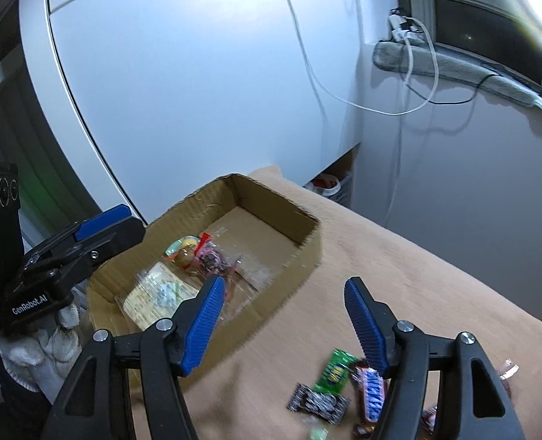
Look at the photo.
A straight line from the surface at [263, 205] to the surface at [254, 26] would be 29.2 cm long.
The distance from the camera to the surface at [127, 279] is 26.3 cm.
The 3D distance between the surface at [127, 279] and the surface at [179, 247] comes to 9.2 cm.
When the surface at [254, 26] and the surface at [123, 103] are compared by camera distance, the farther is the surface at [254, 26].
The distance between the lens and the surface at [263, 205] is 29.6 cm.
